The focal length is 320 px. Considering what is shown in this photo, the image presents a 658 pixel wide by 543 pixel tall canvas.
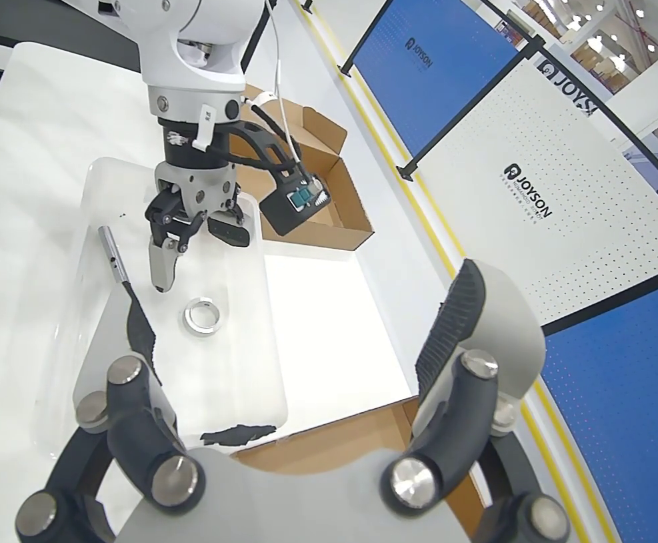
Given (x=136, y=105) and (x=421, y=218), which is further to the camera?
(x=421, y=218)

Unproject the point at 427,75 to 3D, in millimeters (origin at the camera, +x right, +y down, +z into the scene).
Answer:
(701, -1375, 2233)

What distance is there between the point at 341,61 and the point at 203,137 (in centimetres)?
321.6

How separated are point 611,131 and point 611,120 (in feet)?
0.245

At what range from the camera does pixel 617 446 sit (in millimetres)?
1517

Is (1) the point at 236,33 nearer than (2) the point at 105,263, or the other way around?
(1) the point at 236,33

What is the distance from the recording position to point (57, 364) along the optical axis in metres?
0.291

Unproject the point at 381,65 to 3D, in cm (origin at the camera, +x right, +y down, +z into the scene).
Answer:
(42.5, -165.7, 253.5)

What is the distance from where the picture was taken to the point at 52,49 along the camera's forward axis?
0.478 m

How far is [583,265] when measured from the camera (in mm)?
1645

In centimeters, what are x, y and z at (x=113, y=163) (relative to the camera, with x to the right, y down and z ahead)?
(-24.6, -11.9, 33.8)

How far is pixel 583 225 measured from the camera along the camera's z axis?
164.9cm

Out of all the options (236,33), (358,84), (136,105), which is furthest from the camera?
(358,84)

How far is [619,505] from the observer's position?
1.508 m

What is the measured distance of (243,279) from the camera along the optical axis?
17.24 inches

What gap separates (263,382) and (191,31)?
331mm

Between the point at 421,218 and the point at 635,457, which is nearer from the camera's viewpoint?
the point at 635,457

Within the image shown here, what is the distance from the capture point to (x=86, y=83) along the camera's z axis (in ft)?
1.577

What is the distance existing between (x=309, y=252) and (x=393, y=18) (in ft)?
9.078

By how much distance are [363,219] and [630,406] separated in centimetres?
168.8

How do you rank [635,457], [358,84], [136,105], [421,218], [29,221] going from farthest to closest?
1. [358,84]
2. [421,218]
3. [635,457]
4. [136,105]
5. [29,221]

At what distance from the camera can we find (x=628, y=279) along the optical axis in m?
1.547

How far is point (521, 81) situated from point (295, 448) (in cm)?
226.6
